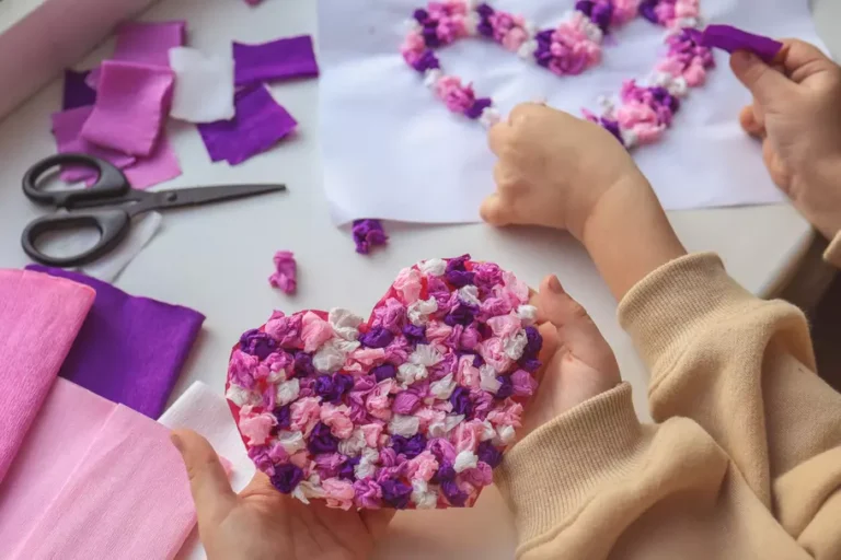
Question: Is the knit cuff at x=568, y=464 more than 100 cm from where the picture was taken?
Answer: No

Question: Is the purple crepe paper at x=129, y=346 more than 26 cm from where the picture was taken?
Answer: Yes

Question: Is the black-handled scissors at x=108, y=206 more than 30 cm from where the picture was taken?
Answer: Yes

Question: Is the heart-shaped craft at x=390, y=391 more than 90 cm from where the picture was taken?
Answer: No

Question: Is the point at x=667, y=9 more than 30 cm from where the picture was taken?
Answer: Yes

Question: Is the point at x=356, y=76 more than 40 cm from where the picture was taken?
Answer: Yes

